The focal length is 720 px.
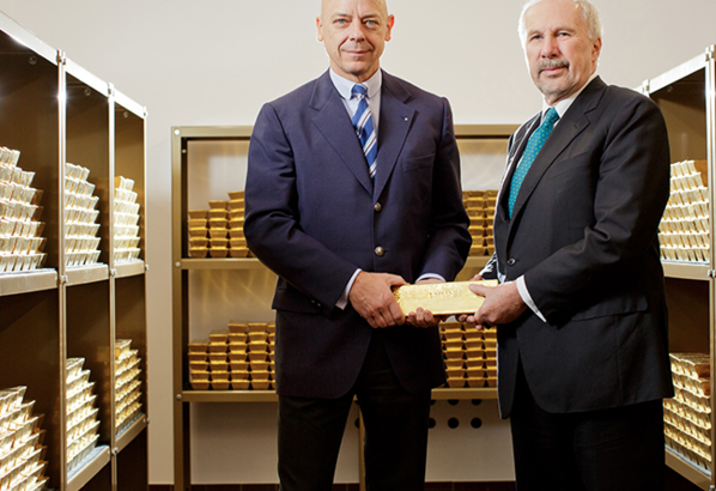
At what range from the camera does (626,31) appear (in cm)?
401

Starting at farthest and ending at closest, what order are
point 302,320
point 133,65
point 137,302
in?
point 133,65
point 137,302
point 302,320

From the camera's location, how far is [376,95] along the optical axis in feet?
6.77

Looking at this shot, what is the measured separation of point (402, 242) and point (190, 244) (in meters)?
2.01

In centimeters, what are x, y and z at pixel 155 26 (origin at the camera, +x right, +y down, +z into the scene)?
(-114, -123, 397)

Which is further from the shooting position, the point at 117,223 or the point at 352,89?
the point at 117,223

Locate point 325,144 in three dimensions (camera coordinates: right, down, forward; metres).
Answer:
(-0.09, -0.28, 1.97)

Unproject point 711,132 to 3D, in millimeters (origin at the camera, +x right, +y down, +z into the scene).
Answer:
(1151, -369, 2338)

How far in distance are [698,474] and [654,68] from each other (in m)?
2.36

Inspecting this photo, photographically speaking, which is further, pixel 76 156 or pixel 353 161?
pixel 76 156

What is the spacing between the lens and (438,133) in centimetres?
208

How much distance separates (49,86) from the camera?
214 centimetres

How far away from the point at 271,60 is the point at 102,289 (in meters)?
1.84

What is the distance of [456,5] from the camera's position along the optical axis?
400 centimetres

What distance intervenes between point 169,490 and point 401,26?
2.90m

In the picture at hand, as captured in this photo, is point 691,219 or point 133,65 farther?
point 133,65

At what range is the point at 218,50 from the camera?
398 cm

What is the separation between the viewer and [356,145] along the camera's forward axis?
196cm

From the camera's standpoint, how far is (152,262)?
4.01 metres

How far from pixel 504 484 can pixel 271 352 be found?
1.54 metres

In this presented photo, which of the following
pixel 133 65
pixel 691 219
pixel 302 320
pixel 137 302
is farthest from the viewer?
pixel 133 65

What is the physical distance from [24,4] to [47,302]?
250 cm

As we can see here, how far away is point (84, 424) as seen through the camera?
254 cm
